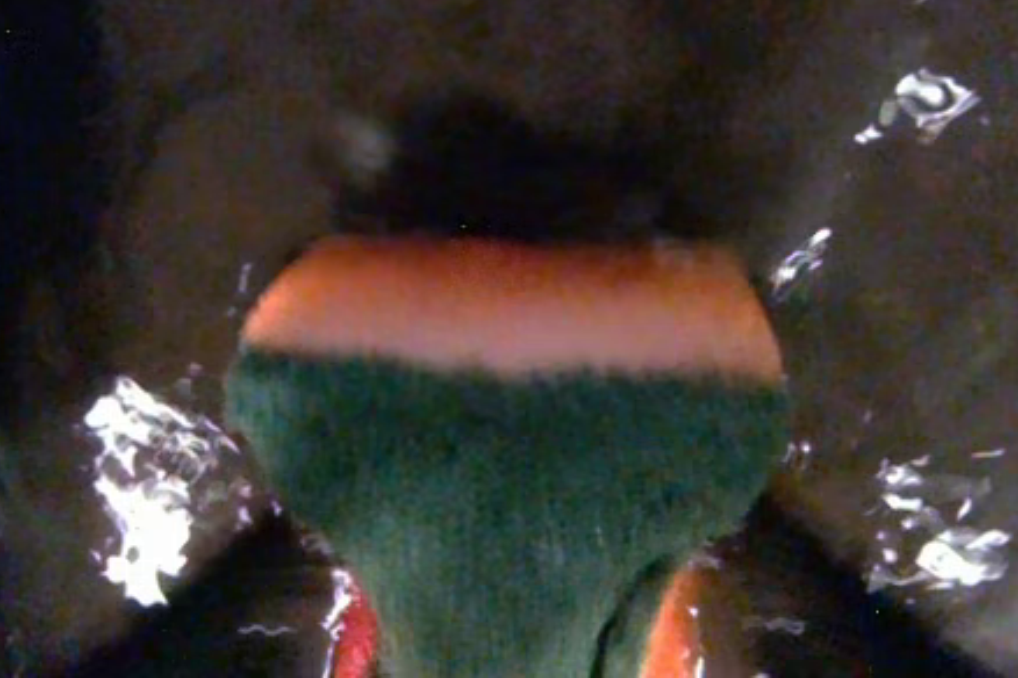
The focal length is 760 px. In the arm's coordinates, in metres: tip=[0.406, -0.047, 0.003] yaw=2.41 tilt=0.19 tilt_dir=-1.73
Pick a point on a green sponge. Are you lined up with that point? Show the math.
Green sponge: at (512, 500)
Spot straight below the gripper: (522, 527)
Offset right in the picture ≈ 0.002 m
Offset up in the picture ≈ 0.018 m
Picture right, in the arm's axes = (cos(yaw), sin(yaw)) = (cos(2.41), sin(2.41)) = (-0.744, 0.668)
Picture up, in the arm's axes = (-sin(yaw), cos(yaw)) = (-0.668, -0.744)
Move = offset right × picture right + offset up × picture up = 0.002 × (-0.744, 0.668) + 0.018 × (-0.668, -0.744) = (-0.014, -0.012) m
Target = tip + move = (0.406, -0.047) + (-0.014, -0.012) = (0.392, -0.059) m
Distance to move = √((-0.014)² + (-0.012)²) = 0.018 m
Lined up (within 0.02 m)? 0.018 < 0.02, so yes
